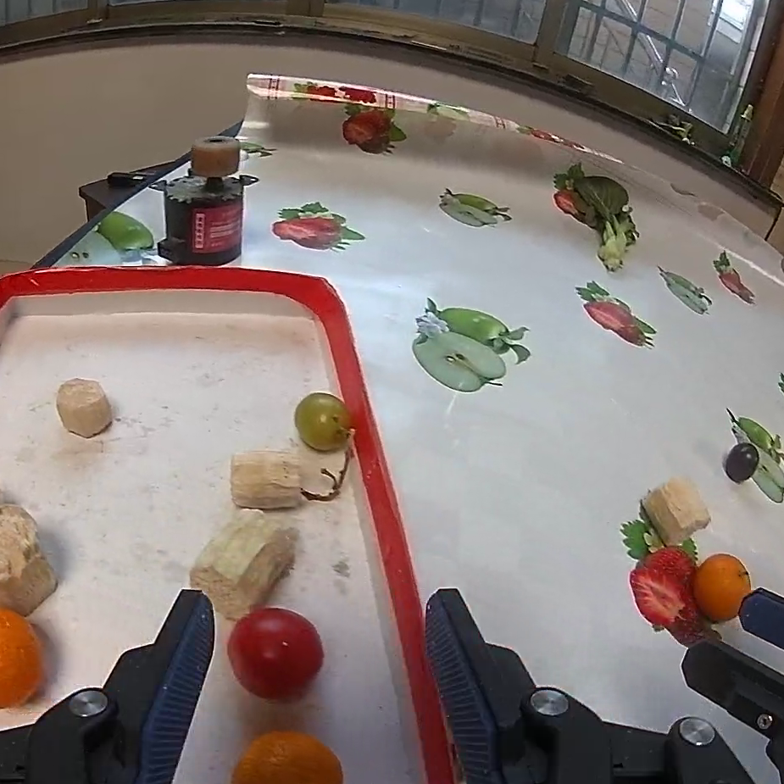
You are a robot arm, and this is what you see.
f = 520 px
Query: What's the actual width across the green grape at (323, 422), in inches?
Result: Approximately 1.0 inches.
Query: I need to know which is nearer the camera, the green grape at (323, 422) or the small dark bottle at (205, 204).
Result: The green grape.
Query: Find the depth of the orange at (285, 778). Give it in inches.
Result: Approximately 5.2 inches.
